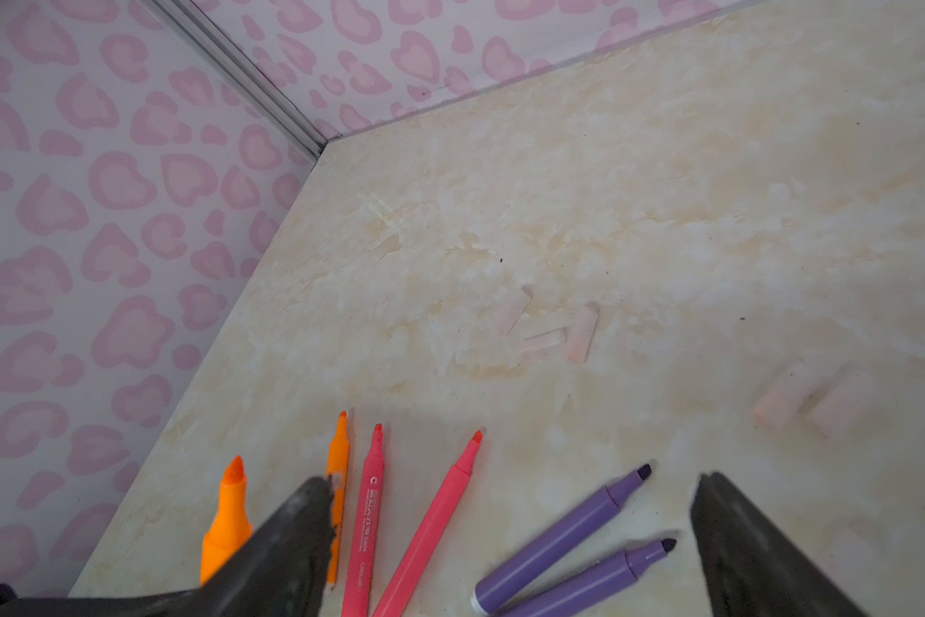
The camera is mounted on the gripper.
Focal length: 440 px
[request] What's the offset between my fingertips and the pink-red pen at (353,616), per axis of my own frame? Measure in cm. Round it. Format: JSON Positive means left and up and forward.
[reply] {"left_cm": 10, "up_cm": -23, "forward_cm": 9}
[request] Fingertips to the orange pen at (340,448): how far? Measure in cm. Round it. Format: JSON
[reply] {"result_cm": 32}
